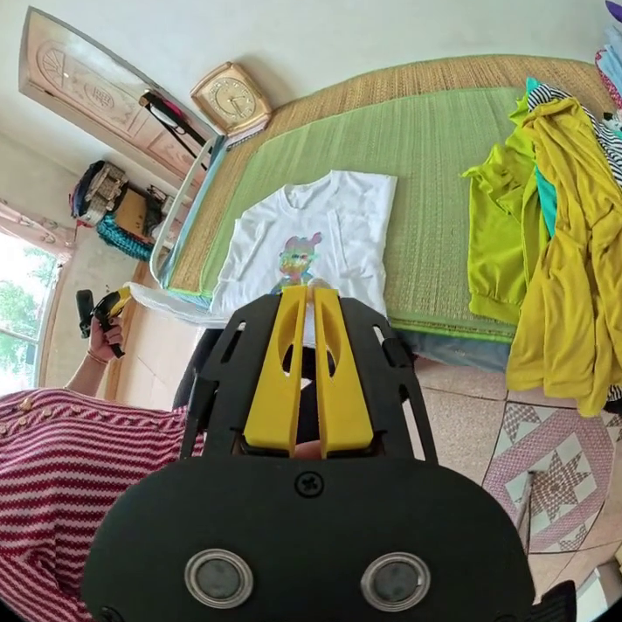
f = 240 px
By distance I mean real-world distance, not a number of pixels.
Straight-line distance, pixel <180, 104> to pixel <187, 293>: 1216 mm.
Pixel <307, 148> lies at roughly 813 mm from the camera.
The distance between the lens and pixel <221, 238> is 946 mm.
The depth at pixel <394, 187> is 565 mm.
